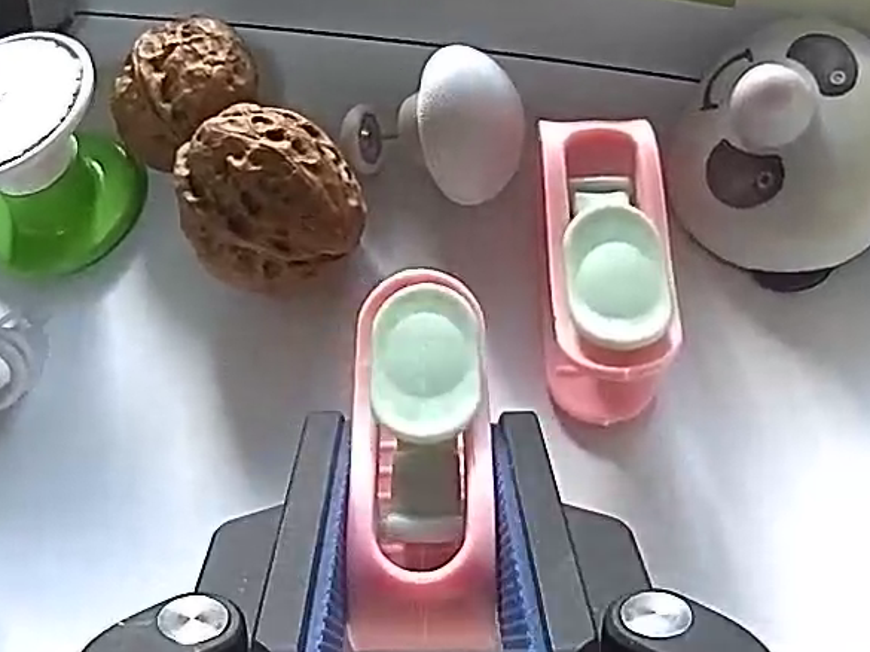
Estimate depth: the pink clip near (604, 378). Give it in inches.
roughly 4.6 inches

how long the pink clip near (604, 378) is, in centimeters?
roughly 4.5 centimeters

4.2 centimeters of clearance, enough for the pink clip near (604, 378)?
yes

